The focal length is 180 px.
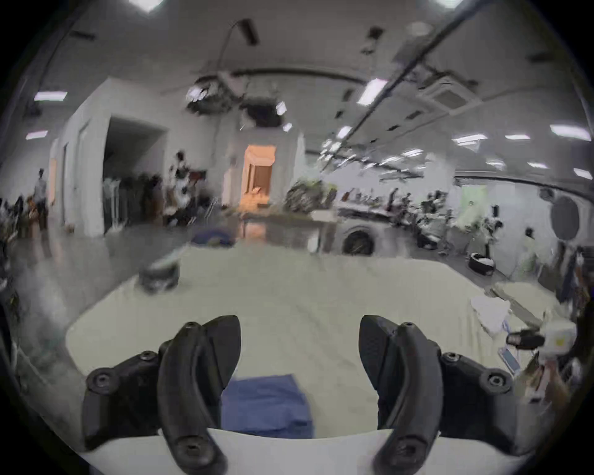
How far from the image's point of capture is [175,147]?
3777mm

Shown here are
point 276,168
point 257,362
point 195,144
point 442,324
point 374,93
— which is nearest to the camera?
point 257,362

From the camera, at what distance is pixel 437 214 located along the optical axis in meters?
3.56

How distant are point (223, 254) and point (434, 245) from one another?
485.4 centimetres

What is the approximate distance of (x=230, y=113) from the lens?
490.1cm

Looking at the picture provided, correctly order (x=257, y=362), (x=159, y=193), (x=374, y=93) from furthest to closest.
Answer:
(x=159, y=193) → (x=374, y=93) → (x=257, y=362)

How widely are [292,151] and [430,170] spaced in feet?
17.64

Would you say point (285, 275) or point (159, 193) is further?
point (159, 193)

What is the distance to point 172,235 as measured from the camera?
2653mm

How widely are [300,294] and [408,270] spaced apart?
0.80 m

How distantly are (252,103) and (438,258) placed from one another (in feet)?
21.32

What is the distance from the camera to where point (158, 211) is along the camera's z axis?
143.05 inches

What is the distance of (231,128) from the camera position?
5.12m

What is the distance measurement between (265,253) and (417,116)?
8.99m

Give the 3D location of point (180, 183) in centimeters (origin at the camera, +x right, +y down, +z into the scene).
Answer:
(-243.3, -114.0, 303.4)

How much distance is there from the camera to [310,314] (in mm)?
571

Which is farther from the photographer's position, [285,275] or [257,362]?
[285,275]

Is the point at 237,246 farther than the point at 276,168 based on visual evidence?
No

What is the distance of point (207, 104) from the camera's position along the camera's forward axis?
12.985ft

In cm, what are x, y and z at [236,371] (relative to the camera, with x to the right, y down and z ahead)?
(-14.4, 31.5, 32.1)

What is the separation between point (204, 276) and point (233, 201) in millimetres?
6351

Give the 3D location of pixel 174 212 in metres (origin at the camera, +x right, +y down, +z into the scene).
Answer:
(-2.454, -0.508, 2.949)

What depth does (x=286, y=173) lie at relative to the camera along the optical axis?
618.6 centimetres
